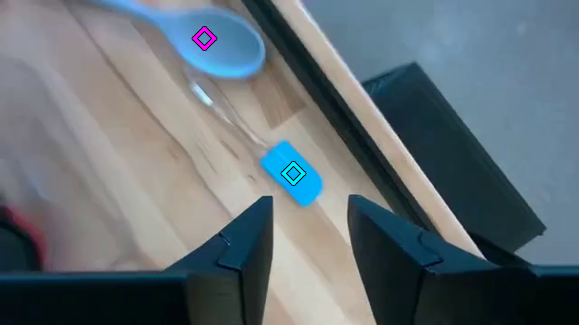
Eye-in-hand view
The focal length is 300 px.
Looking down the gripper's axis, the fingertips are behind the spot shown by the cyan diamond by 15.5 centimeters.
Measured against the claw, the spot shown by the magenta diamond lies left.
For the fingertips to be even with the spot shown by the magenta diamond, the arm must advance 18.5 centimeters.
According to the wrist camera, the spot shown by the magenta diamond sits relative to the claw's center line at 6.6 centimeters up.
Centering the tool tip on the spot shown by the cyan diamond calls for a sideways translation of 0.6 centimeters to the left.
